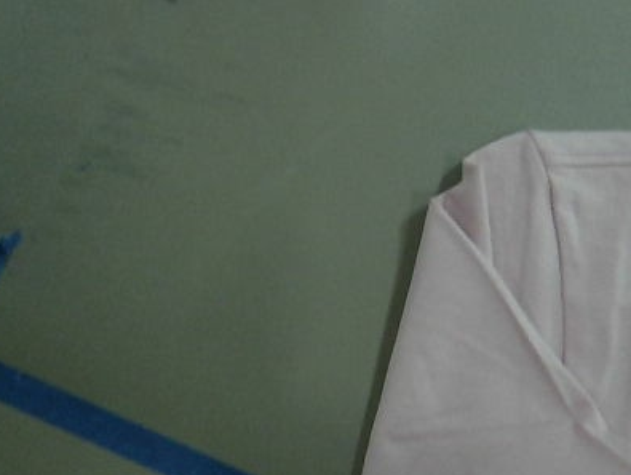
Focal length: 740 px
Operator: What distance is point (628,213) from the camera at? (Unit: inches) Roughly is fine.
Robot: about 11 inches
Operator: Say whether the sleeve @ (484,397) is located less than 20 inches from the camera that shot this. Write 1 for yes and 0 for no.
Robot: 1
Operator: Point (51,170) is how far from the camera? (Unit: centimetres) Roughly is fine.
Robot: about 24 centimetres
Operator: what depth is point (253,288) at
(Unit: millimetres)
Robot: about 244 millimetres
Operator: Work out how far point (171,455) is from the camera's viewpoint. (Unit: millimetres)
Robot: about 220 millimetres
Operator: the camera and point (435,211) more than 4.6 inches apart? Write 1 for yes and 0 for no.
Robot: 1
